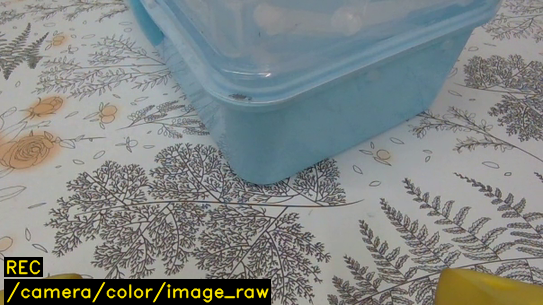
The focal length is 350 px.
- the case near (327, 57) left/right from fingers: 3 cm to the right
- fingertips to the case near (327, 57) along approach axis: 7 cm
